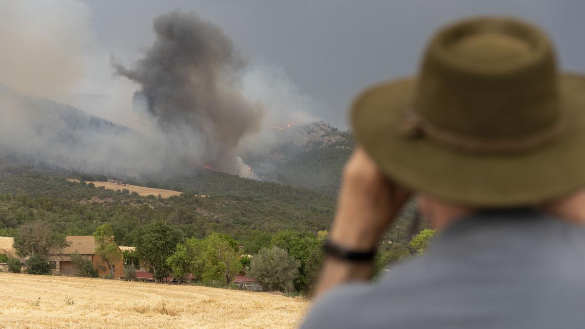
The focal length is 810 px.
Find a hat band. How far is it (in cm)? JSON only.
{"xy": [476, 142], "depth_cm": 96.6}
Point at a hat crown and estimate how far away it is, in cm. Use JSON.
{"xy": [489, 81], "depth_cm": 94.6}
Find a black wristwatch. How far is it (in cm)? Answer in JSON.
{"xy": [347, 253], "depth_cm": 106.5}
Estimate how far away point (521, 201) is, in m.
0.926
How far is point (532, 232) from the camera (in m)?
0.942
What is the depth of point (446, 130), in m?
0.982
